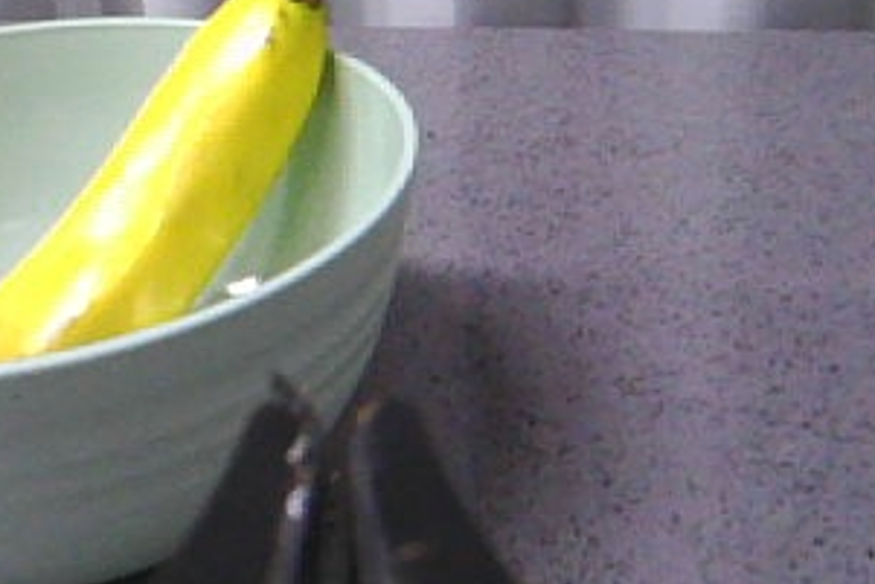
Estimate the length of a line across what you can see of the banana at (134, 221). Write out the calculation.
Real size ≈ 4.2 cm
Edge pixels: (91, 178), (202, 290)
Size in the image = √((202 - 91)² + (290 - 178)²) = 158 px
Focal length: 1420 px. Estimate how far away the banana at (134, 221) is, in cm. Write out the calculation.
Depth = focal length × real size / size in the image = 1420 × 4.2 / 158 = 37.7 cm
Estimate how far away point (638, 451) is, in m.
0.383
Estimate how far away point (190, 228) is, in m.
0.371
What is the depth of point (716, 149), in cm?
54.9
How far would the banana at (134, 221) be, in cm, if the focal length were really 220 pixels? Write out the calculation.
Depth = focal length × real size / size in the image = 220 × 4.2 / 158 = 5.8 cm
